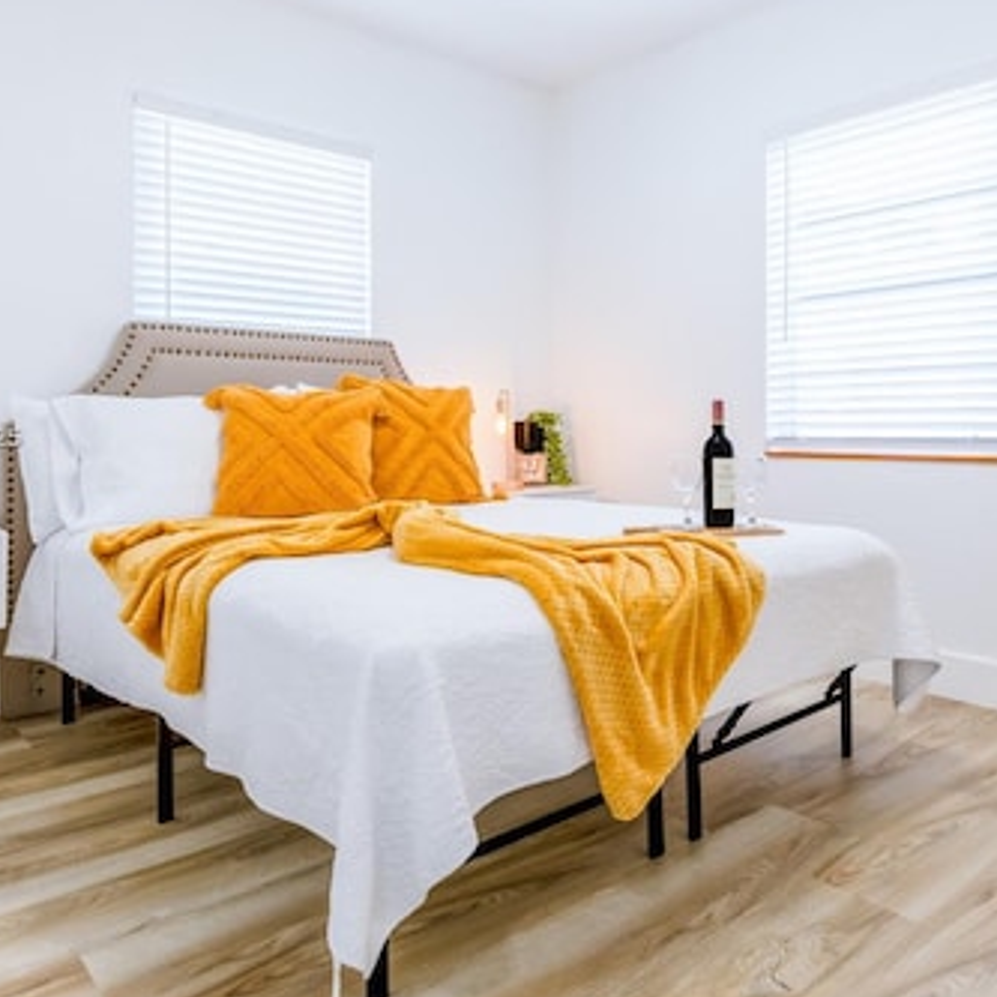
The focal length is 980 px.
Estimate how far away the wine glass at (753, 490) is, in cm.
273.6
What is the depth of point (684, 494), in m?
4.18
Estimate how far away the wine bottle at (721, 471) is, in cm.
261.3
